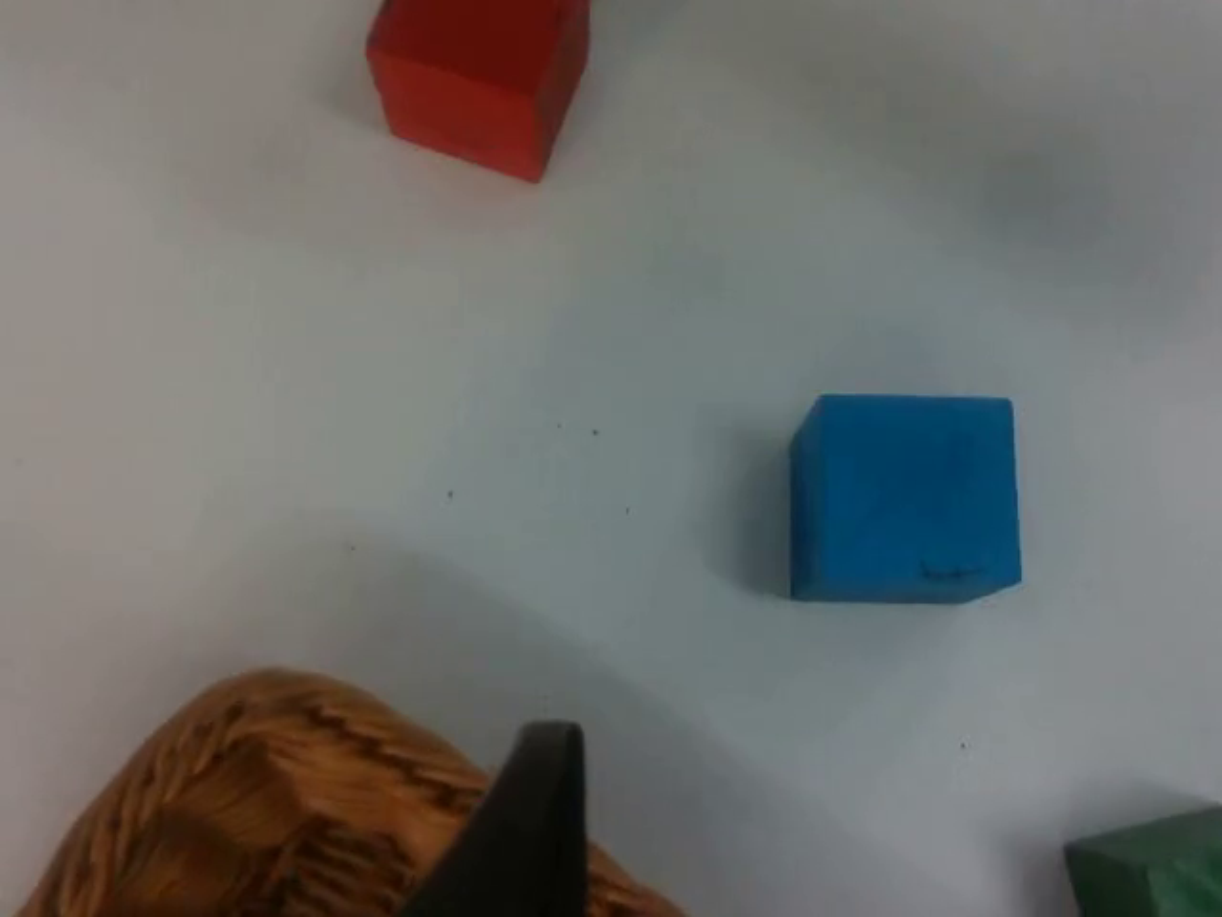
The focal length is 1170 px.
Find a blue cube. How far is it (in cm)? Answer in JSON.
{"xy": [902, 482], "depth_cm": 29.5}
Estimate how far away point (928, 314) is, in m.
0.356
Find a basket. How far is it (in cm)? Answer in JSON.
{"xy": [287, 797], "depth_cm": 29.1}
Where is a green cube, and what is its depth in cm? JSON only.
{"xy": [1159, 868], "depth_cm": 27.5}
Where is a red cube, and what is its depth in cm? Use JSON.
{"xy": [478, 77], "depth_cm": 31.9}
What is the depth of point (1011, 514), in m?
0.293
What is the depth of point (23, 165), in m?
0.364
